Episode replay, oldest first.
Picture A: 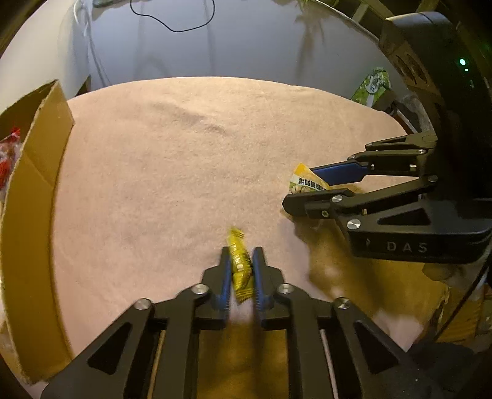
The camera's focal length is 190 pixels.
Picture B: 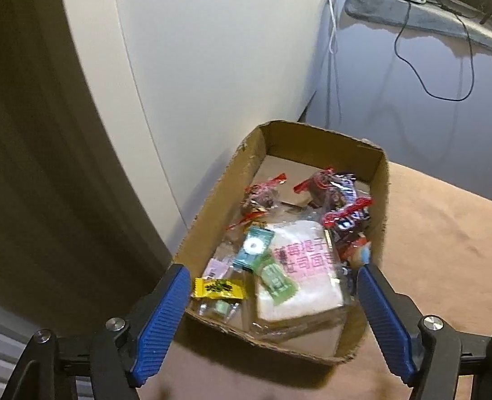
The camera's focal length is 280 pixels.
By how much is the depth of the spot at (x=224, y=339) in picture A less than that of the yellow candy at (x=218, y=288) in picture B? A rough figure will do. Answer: 16 centimetres.
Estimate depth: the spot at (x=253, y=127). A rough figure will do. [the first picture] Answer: Approximately 18 centimetres.
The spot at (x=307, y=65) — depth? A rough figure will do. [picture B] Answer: Approximately 58 centimetres.
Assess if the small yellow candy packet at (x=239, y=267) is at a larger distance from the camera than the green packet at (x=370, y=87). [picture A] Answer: No.
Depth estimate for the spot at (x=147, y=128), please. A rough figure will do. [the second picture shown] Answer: Approximately 20 centimetres.
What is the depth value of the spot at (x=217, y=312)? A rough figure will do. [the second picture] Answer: Approximately 25 centimetres.
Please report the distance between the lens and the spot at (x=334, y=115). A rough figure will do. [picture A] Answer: Approximately 23 centimetres.
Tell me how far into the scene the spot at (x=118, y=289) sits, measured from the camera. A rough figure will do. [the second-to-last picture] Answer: Approximately 10 centimetres.
